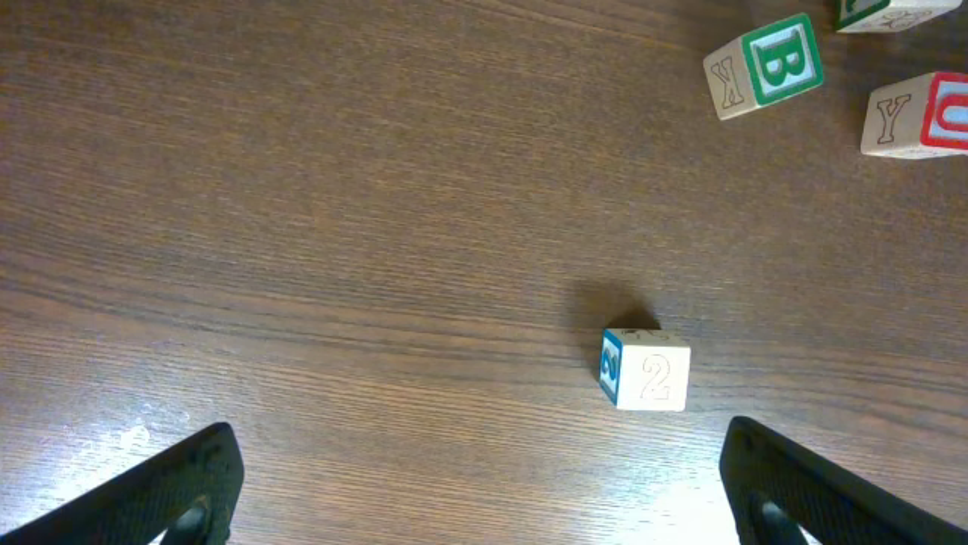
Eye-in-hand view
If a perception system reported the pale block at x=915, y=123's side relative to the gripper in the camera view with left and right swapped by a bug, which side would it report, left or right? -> Left.
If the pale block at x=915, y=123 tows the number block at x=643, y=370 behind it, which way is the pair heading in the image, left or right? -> Right.
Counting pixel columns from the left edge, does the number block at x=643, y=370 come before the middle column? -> No.
